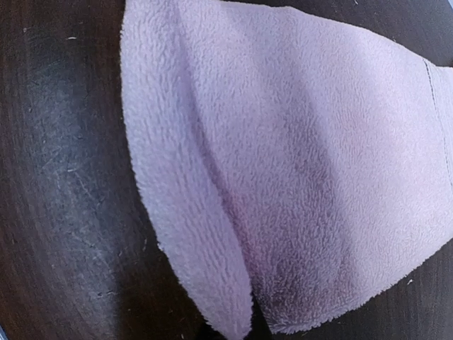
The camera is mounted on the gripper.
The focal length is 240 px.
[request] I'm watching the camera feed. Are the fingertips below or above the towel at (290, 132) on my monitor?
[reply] Below
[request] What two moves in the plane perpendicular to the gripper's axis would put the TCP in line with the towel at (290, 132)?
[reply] Right 2.5 cm, then up 6.0 cm
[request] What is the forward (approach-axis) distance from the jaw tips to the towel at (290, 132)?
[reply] 4.0 cm
